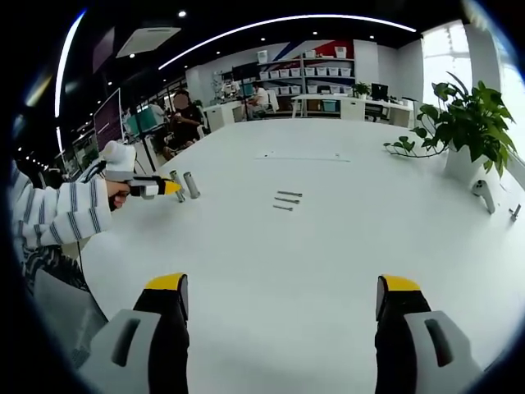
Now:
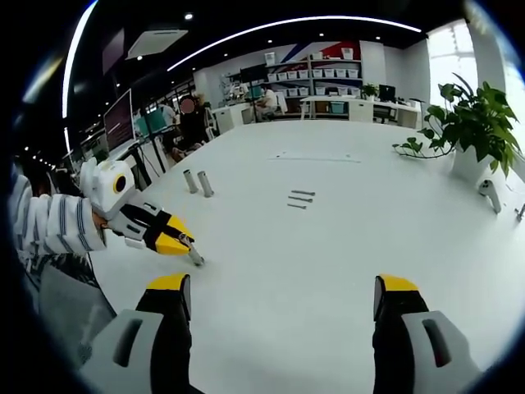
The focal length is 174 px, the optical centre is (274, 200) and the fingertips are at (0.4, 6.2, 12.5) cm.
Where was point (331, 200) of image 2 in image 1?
[320, 201]
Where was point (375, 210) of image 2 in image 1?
[365, 211]
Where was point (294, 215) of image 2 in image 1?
[282, 216]
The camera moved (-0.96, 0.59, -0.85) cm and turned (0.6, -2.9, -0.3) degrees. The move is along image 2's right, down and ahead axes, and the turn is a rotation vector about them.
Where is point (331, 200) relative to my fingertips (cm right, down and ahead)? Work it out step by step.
Same point in image 1: (320, 201)
Lens distortion: small
Without the rotation = (320, 201) rotated by (-0.6, 2.9, 0.3) degrees = (330, 203)
Parallax in y = 203 - 200 = 3 px, too small to triangulate
Depth ≈ 33.4 cm
Right of the camera ≈ 11.5 cm
Down from the camera ≈ 0.0 cm
From the fingertips = (right, down, depth) - fingertips = (11.5, 0.0, 33.4) - (0.4, 6.2, 12.5) = (11.1, -6.2, 20.9) cm
Between the fingers? no
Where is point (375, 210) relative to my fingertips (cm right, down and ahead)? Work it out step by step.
Same point in image 1: (365, 211)
Lens distortion: too large to triangulate
Depth ≈ 29.1 cm
Right of the camera ≈ 19.2 cm
Down from the camera ≈ 1.8 cm
From the fingertips = (right, down, depth) - fingertips = (19.2, 1.8, 29.1) - (0.4, 6.2, 12.5) = (18.8, -4.4, 16.6) cm
Between the fingers? no
